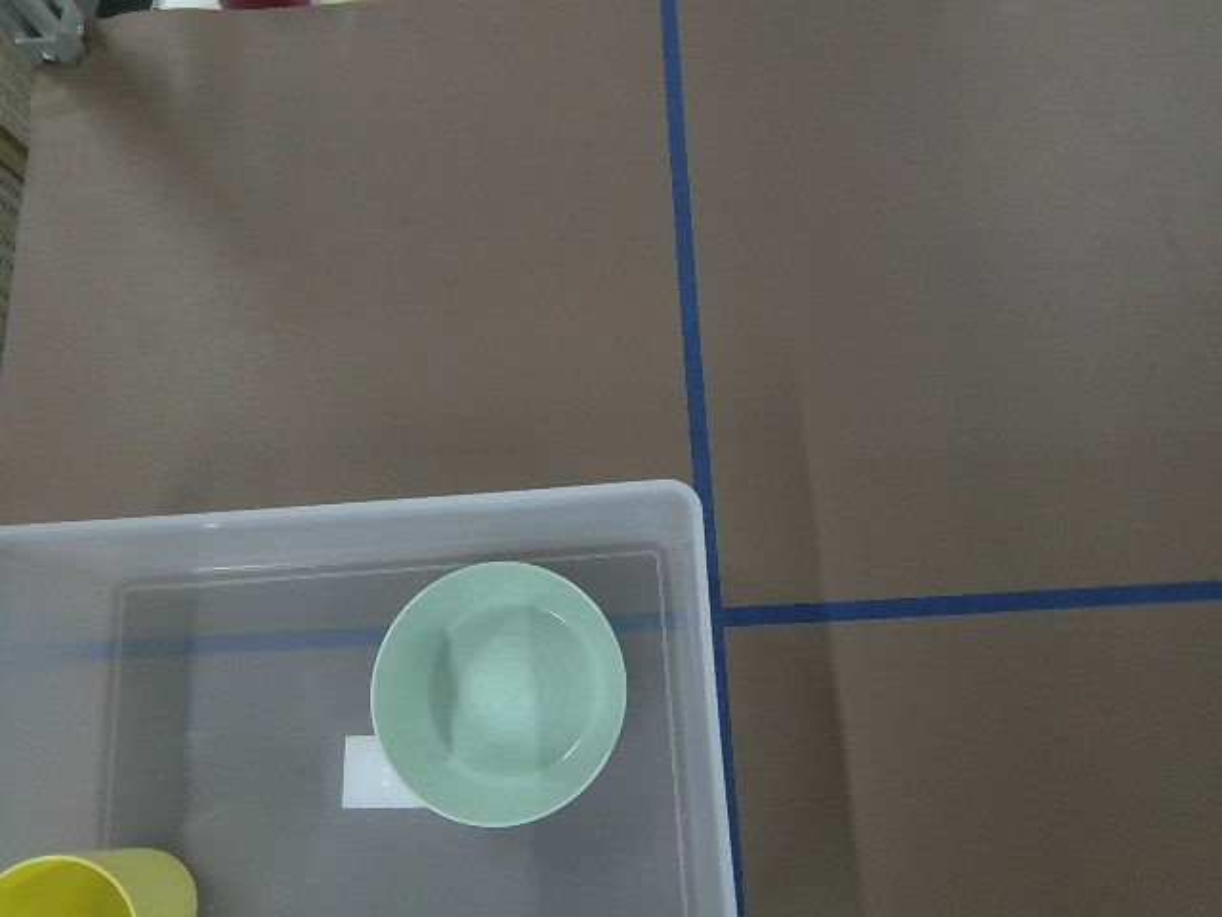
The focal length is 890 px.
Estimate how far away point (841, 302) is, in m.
0.500
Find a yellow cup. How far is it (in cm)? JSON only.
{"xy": [88, 891], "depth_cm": 40.8}
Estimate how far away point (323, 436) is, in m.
0.490
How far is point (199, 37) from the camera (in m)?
0.554
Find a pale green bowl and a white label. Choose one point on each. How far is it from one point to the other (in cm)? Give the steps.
Pale green bowl: pixel (499, 692), depth ~ 45.4 cm
White label: pixel (384, 772), depth ~ 44.8 cm
Offset across the image ~ 6.9 cm
Depth offset = 45.4 - 44.8 = 0.6 cm
Straight-line distance = sqrt(offset across the image**2 + depth offset**2) = sqrt(6.9**2 + 0.6**2) = 6.9 cm
